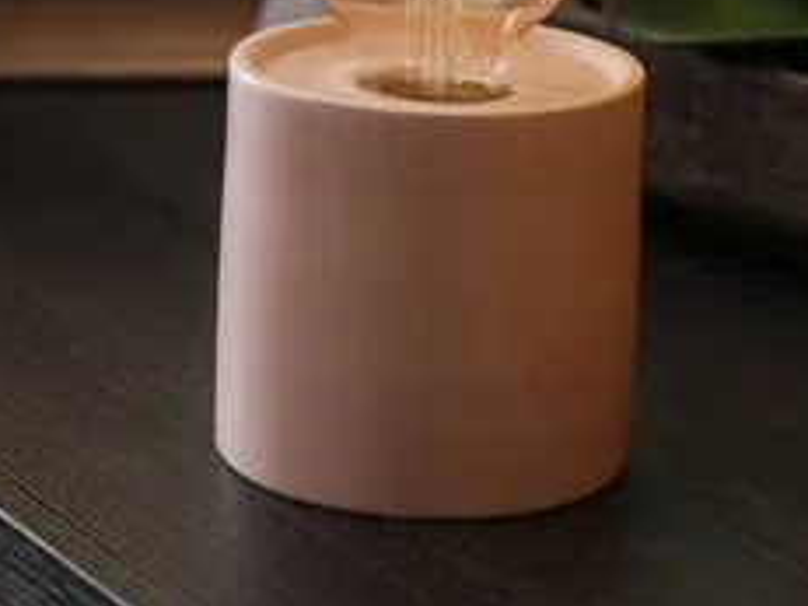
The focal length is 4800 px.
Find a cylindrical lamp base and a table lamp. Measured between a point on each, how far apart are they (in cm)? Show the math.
Cylindrical lamp base: pixel (428, 281), depth ≈ 110.4 cm
Table lamp: pixel (435, 110), depth ≈ 110.2 cm
Difference across the image ≈ 4.0 cm
Depth difference = 110.4 − 110.2 = 0.2 cm
Straight-line distance = √(difference across the image² + depth difference²) = √(4.0² + 0.2²) = 4.0 cm
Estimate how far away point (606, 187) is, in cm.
112.3
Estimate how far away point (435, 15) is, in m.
1.15
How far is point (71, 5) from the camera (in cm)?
149.5
